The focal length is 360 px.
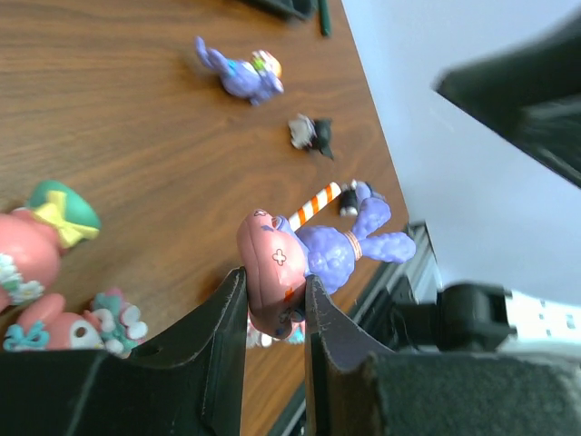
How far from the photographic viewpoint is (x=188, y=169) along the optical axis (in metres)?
0.276

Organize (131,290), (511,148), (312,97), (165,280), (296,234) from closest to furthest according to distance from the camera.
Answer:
(296,234) < (131,290) < (165,280) < (312,97) < (511,148)

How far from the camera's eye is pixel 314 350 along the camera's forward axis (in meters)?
0.077

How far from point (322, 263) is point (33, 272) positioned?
126mm

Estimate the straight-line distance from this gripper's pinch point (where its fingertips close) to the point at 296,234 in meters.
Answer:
0.023

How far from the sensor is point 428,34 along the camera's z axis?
0.625 meters

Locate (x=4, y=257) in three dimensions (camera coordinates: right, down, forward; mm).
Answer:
(-120, 15, 144)

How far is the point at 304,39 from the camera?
0.473m

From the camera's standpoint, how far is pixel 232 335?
3.63 inches

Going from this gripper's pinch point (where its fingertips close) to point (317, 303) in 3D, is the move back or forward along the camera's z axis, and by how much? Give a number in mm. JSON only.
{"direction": "back", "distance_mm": 44}

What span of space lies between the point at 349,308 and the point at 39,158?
0.354 meters

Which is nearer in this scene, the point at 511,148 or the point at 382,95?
the point at 511,148

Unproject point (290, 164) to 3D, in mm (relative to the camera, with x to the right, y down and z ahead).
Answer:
(-6, -62, 392)

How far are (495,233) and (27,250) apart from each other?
0.735 meters

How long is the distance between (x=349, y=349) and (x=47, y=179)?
0.200 metres

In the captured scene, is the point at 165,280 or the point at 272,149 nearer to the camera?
the point at 165,280

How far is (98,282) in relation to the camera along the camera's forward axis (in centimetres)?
20.8

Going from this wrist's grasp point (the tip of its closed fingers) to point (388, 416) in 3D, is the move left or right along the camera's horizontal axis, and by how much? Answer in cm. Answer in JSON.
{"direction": "right", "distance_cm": 1.7}

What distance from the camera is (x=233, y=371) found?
0.095 meters

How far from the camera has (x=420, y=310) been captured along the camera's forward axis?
477 mm

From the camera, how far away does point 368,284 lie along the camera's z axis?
0.497 meters

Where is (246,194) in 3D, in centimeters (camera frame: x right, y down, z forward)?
(-4.6, -2.4, 32.6)

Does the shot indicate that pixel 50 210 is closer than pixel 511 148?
Yes

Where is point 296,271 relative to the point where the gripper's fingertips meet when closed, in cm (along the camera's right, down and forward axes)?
(0.8, -0.5, -1.3)

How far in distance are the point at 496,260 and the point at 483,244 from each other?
39mm

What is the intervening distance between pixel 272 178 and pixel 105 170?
0.559ft

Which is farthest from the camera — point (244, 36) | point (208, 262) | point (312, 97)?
point (312, 97)
